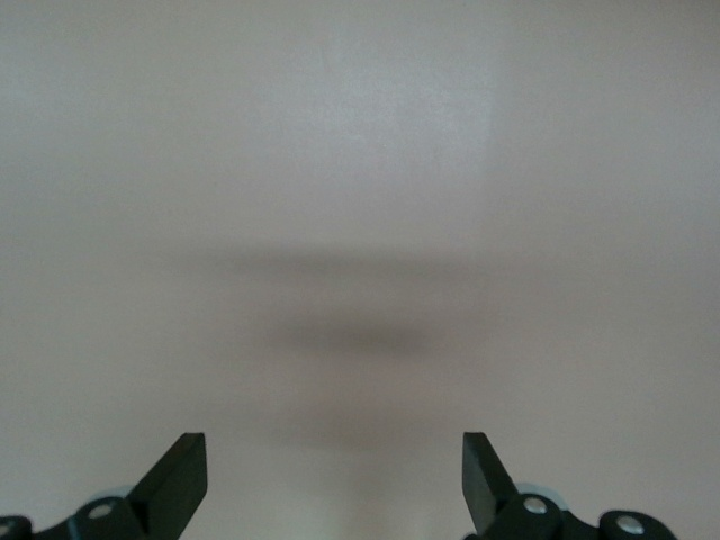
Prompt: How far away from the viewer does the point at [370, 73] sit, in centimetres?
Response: about 48.5 cm

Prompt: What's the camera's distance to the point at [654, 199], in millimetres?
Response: about 512 mm

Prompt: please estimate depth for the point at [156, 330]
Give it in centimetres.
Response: about 56.0 cm

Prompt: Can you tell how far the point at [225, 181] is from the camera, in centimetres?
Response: about 51.5 cm

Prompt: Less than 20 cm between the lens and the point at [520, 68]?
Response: nope

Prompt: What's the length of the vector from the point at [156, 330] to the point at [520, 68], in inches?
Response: about 21.3 in

